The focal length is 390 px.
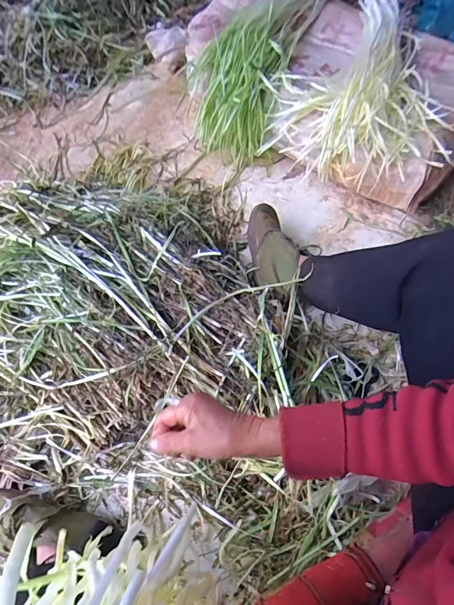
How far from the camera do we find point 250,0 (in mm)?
1084

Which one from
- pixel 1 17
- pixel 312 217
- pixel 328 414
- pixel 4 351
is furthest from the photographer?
pixel 1 17

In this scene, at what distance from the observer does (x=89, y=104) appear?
1.200 m

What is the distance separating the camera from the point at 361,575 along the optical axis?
424 millimetres

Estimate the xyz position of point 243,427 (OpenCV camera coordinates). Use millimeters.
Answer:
(17, 123, 350)

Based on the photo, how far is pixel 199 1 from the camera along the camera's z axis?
138.7cm

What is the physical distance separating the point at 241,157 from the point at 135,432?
2.223 feet

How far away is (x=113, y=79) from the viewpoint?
1237 mm

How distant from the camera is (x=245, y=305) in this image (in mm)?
685

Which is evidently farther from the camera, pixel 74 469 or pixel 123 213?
pixel 123 213

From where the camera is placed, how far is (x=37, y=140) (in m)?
1.147

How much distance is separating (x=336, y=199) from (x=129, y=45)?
2.488ft

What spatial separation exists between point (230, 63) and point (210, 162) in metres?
0.193

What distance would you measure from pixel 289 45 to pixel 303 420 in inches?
36.72

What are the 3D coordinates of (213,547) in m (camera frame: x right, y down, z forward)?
(-0.020, 0.378, 0.528)

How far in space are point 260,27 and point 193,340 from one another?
740 mm

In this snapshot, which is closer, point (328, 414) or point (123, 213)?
point (328, 414)

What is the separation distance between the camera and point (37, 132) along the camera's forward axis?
1167 mm

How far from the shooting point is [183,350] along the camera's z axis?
0.642m

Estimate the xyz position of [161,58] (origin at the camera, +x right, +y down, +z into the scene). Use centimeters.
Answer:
(-16.4, -59.8, 118.6)

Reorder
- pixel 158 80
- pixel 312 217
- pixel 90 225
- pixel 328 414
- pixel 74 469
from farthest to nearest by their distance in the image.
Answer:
1. pixel 158 80
2. pixel 312 217
3. pixel 90 225
4. pixel 74 469
5. pixel 328 414

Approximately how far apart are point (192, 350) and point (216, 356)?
4.1 centimetres

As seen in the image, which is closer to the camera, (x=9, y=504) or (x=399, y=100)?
(x=9, y=504)
